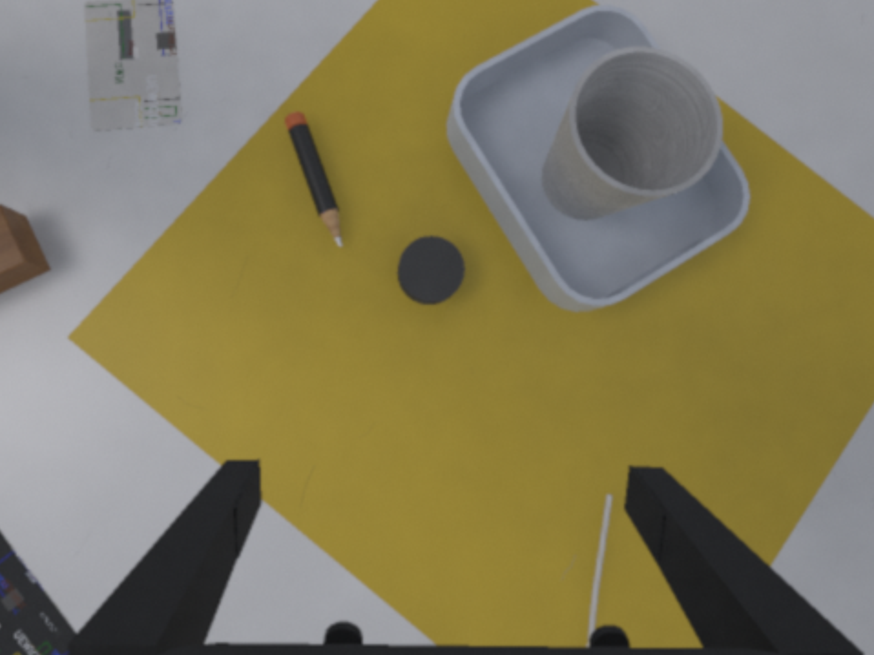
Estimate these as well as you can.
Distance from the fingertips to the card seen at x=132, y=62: thirty-five centimetres.
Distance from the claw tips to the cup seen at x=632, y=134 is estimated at twenty-eight centimetres.
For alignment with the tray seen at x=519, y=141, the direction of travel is right.
